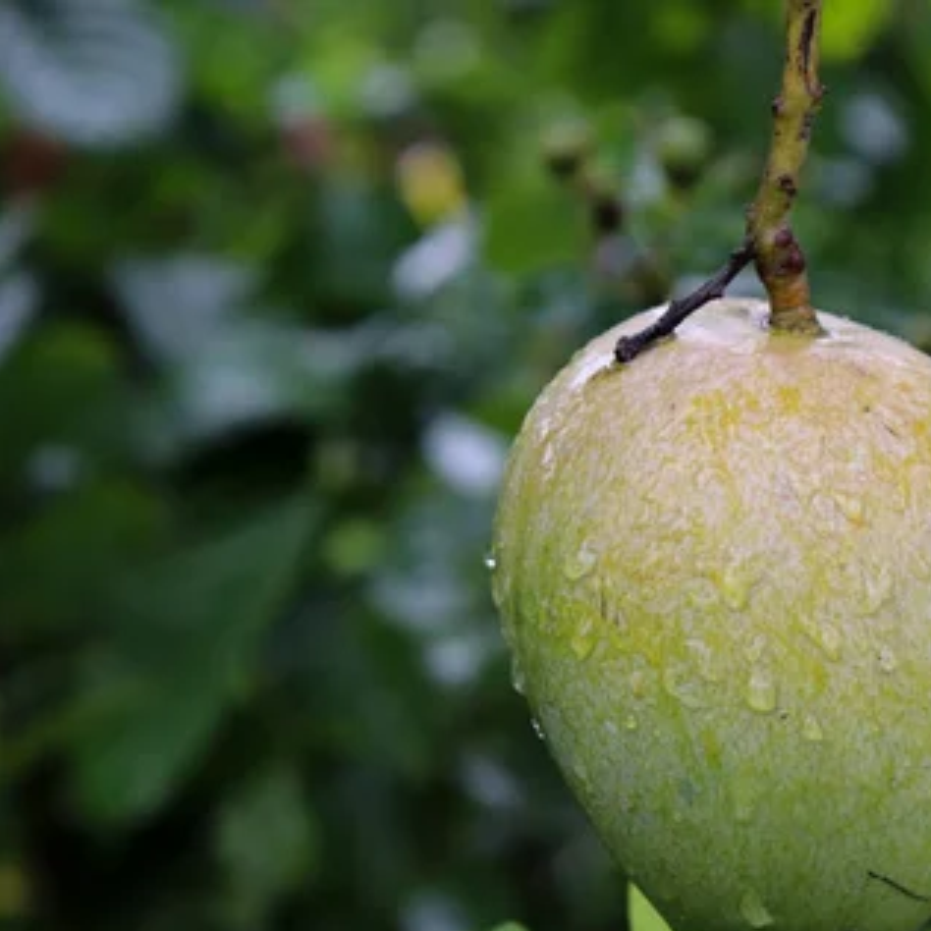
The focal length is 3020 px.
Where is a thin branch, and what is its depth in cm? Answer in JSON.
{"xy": [684, 307], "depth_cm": 48.2}
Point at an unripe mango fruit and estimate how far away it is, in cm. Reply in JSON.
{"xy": [782, 620], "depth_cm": 45.5}
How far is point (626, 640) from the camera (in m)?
0.46
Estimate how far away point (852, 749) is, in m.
0.46
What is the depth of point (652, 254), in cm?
79.8
